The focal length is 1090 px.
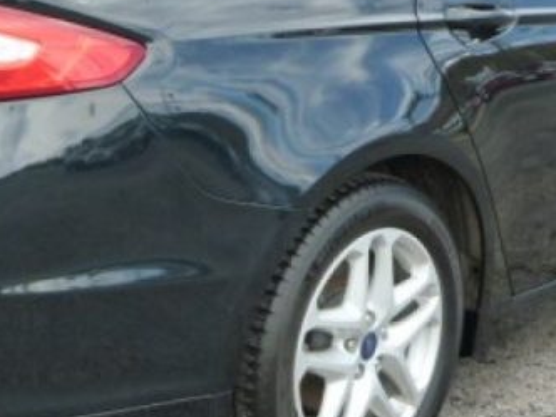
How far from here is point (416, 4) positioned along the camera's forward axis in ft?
7.99

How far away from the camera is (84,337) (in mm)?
1931

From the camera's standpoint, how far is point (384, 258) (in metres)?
2.43

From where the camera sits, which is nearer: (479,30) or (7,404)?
(7,404)

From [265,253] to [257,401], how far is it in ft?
0.98

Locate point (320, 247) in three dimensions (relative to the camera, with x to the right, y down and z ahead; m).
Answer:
(0.08, 0.08, 2.21)

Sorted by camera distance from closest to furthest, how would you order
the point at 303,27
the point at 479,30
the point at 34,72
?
1. the point at 34,72
2. the point at 303,27
3. the point at 479,30

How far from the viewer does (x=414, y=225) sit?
8.04ft

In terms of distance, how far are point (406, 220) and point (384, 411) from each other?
0.44 metres

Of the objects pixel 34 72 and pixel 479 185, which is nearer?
pixel 34 72

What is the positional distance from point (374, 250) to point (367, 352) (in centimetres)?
23

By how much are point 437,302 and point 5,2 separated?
1268 millimetres

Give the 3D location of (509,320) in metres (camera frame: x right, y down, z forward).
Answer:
(0.60, 0.29, 2.90)

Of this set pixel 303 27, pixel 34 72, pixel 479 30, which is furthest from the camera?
pixel 479 30

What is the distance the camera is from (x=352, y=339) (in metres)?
2.40

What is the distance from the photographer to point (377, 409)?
98.5 inches

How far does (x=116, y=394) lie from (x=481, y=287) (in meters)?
1.12

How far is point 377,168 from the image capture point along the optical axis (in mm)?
2400

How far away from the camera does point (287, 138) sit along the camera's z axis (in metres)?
2.11

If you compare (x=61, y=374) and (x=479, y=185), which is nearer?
(x=61, y=374)

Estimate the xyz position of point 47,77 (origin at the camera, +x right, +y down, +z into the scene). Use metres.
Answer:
(-0.39, -0.22, 1.82)

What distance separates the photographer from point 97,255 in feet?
6.24

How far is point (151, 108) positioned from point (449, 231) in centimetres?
103
